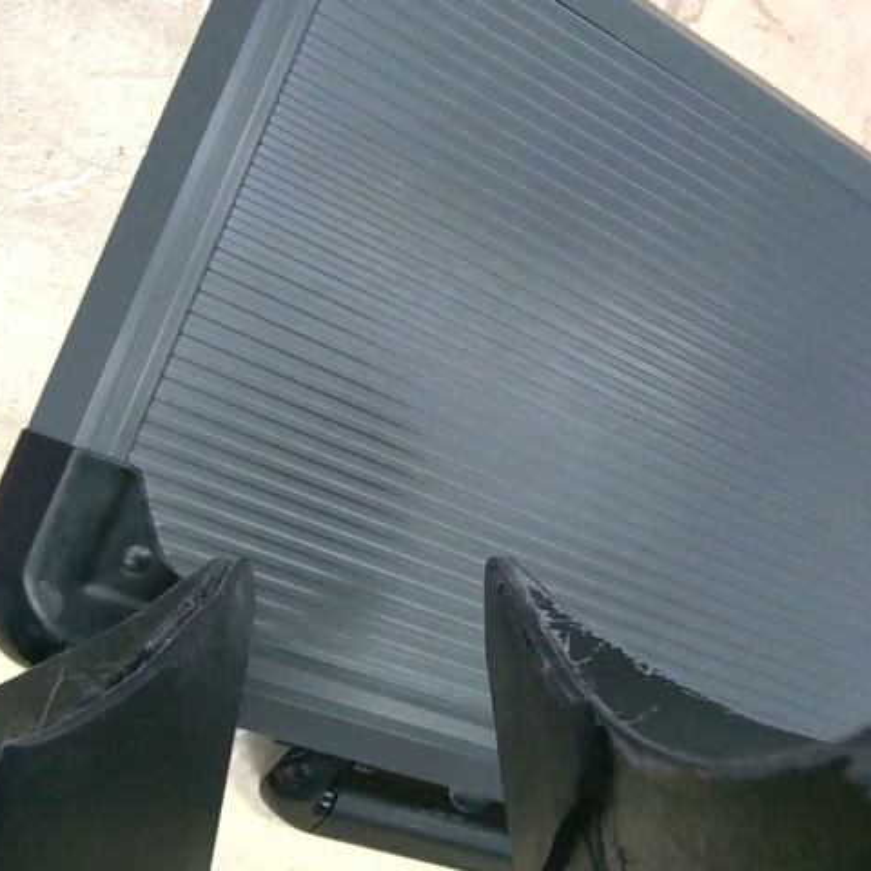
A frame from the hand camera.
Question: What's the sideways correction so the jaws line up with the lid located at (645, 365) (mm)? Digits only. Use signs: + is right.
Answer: +69

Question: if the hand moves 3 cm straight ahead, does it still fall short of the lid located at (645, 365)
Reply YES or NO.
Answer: YES

